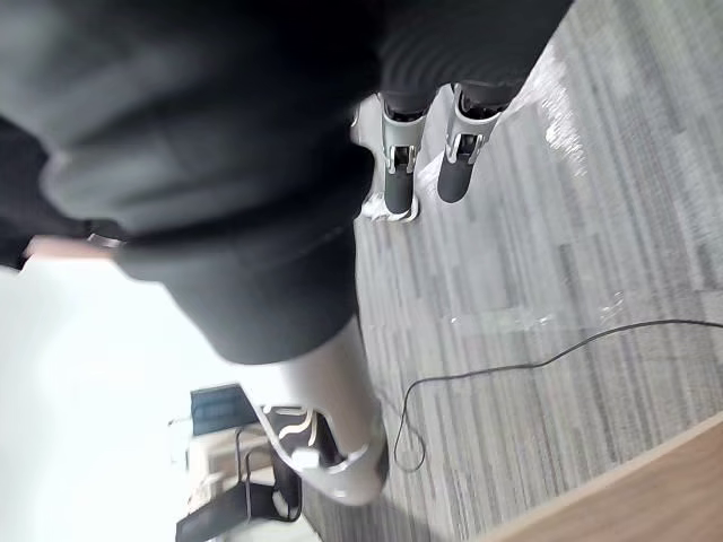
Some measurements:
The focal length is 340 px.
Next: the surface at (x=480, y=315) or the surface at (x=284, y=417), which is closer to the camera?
The surface at (x=284, y=417).
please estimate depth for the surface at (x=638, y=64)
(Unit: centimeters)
The surface at (x=638, y=64) sits about 57.0 centimeters away.
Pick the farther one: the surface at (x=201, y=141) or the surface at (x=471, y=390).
The surface at (x=471, y=390).
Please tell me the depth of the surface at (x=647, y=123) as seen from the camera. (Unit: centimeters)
About 56.7 centimeters from the camera.
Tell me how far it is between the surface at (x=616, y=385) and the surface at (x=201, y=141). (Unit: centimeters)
roughly 81.4 centimeters
